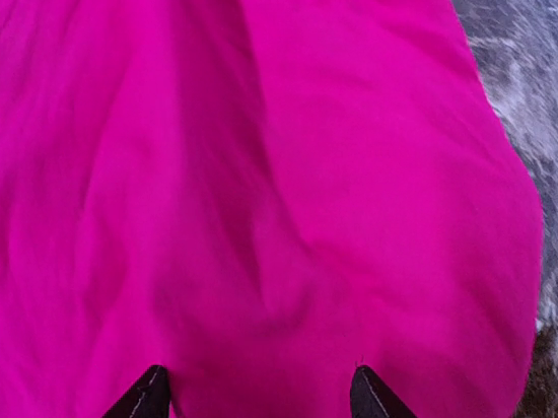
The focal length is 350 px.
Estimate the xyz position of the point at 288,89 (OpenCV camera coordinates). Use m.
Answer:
(0.004, -0.041, 0.114)

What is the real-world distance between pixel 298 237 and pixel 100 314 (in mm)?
70

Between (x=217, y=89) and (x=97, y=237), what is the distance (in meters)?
0.06

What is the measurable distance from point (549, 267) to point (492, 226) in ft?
0.20

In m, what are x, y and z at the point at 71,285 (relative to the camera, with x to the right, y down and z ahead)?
(-0.069, 0.026, 0.100)

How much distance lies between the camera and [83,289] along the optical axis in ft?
0.33

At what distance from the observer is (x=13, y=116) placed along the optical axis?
99 mm

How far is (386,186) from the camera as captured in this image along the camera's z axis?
114 mm

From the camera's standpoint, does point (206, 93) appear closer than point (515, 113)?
Yes

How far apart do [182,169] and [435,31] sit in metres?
0.11

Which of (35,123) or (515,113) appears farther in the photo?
(515,113)

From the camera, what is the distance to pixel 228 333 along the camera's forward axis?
0.332ft

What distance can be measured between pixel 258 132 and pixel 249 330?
0.06 m

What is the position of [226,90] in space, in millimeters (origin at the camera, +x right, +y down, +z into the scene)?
(-17, -39, 110)

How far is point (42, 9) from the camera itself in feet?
0.34

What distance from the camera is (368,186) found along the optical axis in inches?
4.47

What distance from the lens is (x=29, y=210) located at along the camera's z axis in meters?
0.10

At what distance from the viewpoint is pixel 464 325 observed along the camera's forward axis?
10.8 cm

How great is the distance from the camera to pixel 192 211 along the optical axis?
102mm

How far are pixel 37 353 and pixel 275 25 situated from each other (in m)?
0.15
